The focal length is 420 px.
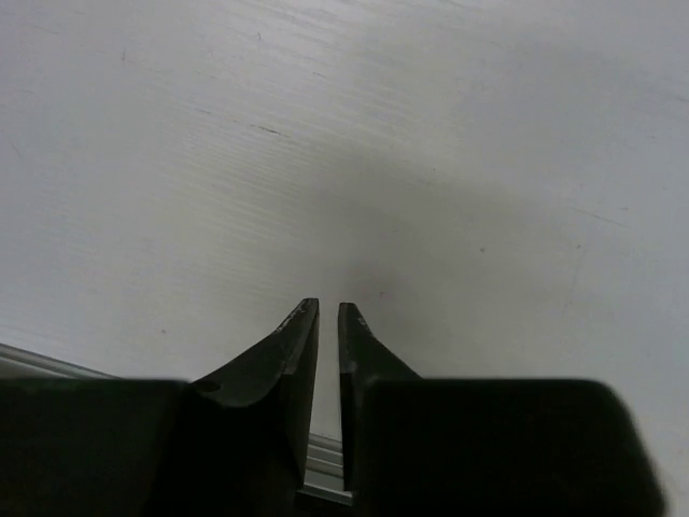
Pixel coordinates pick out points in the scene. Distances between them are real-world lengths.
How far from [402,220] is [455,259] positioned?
0.099 feet

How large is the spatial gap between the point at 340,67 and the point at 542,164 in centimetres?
8.7

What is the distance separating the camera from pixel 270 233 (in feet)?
0.62

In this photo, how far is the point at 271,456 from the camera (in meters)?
0.07

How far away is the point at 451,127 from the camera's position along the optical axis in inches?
6.43

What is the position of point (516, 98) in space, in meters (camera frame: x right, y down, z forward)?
(0.064, -0.062, 0.157)

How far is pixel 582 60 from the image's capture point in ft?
0.49

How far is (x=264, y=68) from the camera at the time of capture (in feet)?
0.52

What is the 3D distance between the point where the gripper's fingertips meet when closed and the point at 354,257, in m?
0.05

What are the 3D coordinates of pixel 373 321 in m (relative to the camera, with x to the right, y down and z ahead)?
(0.014, 0.027, 0.205)

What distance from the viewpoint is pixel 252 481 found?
2.56 inches

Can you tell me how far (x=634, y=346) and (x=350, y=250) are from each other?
144 mm

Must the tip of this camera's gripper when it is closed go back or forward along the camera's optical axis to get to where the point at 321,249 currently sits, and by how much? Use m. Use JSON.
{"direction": "forward", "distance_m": 0.041}

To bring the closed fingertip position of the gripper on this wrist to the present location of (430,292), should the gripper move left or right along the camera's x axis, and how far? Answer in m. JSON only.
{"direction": "right", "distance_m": 0.046}

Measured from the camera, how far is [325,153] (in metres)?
0.17

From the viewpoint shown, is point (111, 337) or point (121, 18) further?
point (111, 337)

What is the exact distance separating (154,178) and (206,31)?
2.51 inches

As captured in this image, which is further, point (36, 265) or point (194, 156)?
point (36, 265)

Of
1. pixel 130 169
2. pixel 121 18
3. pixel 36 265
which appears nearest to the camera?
pixel 121 18

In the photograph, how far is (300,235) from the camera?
18.8 centimetres

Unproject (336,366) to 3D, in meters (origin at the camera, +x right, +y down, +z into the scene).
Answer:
(-0.004, 0.053, 0.218)

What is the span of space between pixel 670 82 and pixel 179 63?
7.16 inches

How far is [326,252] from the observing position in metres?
0.19

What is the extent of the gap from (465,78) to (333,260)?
91mm

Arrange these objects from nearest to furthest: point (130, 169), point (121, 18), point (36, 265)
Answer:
1. point (121, 18)
2. point (130, 169)
3. point (36, 265)

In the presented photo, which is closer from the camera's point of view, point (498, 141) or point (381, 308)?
point (498, 141)

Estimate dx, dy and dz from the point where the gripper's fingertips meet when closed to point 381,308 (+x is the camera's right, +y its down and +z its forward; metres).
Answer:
(0.024, 0.004, 0.052)
